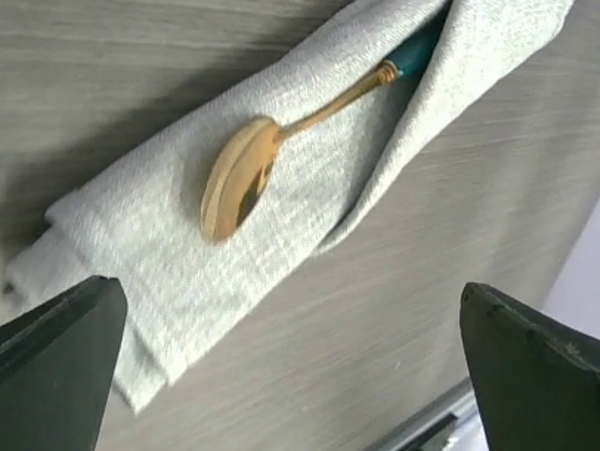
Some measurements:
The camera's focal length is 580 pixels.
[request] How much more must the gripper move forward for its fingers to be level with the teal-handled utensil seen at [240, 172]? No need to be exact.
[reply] 4 cm
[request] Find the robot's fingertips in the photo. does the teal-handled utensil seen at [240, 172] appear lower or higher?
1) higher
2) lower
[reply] 1
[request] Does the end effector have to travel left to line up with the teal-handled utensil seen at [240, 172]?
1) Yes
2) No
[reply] 1
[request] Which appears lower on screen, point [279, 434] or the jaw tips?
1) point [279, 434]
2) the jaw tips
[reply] 1
